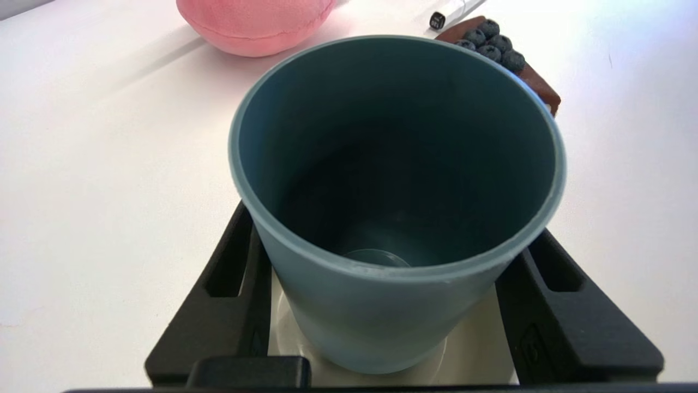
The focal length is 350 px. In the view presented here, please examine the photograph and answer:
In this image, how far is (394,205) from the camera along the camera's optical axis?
0.520 feet

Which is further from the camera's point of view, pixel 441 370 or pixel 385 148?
pixel 441 370

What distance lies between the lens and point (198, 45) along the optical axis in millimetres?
344

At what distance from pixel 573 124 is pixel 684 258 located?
0.399 ft

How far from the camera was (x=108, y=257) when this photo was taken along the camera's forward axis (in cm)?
22.3

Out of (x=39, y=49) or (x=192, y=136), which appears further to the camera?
(x=39, y=49)

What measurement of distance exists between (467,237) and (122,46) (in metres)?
0.375

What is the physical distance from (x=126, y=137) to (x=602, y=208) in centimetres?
36.4

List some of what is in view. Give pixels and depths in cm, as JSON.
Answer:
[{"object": "cup", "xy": [381, 322], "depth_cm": 8.1}]

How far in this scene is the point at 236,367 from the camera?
64 millimetres

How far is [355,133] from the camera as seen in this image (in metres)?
0.130

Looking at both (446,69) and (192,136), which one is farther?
(192,136)

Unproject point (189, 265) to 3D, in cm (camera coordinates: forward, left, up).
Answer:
(22.2, 9.9, -4.5)

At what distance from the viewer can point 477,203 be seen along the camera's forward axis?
12.1cm

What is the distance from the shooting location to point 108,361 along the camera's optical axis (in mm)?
191

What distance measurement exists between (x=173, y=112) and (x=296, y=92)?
0.232 metres

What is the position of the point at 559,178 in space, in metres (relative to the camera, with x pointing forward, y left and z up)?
(0.075, -0.046, 0.003)

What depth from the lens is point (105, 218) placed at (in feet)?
0.782
